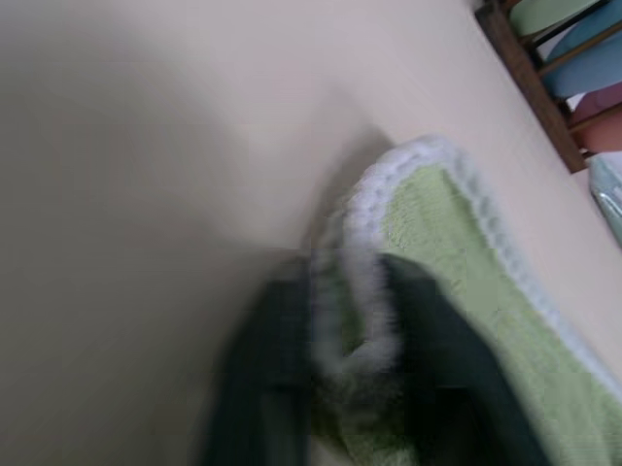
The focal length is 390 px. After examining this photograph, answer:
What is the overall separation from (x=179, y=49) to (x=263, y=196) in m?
0.043

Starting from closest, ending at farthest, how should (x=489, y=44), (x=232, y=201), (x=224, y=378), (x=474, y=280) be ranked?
(x=224, y=378) → (x=232, y=201) → (x=474, y=280) → (x=489, y=44)

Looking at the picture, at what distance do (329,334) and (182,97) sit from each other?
0.066 meters

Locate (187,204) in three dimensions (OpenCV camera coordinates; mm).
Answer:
(-28, -7, 85)

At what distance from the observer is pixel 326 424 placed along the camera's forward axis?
7.3cm

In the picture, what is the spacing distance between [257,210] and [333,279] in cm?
2.6

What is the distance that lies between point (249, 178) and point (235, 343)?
47mm

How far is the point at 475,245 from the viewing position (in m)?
0.154

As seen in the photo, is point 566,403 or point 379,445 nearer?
point 379,445

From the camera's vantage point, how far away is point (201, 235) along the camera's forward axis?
86mm

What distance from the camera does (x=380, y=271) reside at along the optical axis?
8.5 cm

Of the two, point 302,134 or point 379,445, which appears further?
point 302,134

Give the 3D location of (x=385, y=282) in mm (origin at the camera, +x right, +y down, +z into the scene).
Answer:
(16, 10, 81)

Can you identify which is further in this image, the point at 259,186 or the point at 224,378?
the point at 259,186

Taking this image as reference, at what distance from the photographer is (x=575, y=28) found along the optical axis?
1.180ft

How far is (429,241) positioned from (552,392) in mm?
96

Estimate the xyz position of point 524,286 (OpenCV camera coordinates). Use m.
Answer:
(0.096, 0.023, 0.172)

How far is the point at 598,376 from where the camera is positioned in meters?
0.202

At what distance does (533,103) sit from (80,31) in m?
0.419

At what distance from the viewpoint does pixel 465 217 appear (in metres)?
0.153

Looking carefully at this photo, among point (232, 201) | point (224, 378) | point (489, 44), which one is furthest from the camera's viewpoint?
point (489, 44)

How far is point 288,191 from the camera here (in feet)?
0.343

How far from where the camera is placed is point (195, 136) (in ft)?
0.301
